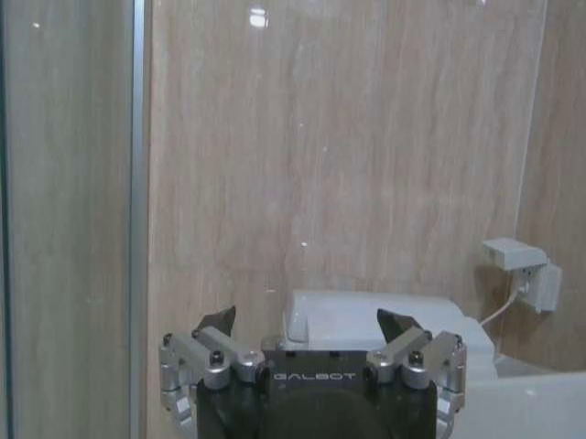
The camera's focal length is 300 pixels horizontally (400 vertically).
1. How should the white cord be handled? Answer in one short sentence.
Avoid snagging or pulling it, and keep it dry.
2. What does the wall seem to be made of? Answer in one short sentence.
It seems to be made of glossy stone or tile panels.
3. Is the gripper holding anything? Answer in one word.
No
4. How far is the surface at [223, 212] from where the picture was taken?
0.770 m
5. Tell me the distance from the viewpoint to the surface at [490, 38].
0.831 m
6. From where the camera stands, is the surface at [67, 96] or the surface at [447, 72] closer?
the surface at [67, 96]
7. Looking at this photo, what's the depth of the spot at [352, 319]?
0.604 m
